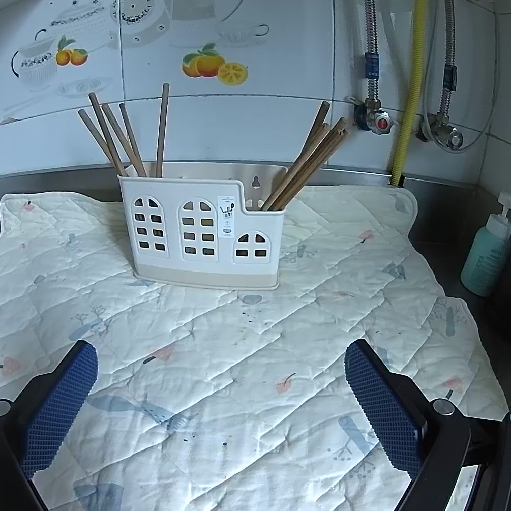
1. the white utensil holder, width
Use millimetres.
187
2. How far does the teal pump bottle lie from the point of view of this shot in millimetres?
360
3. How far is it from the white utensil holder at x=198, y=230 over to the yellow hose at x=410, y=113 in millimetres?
381
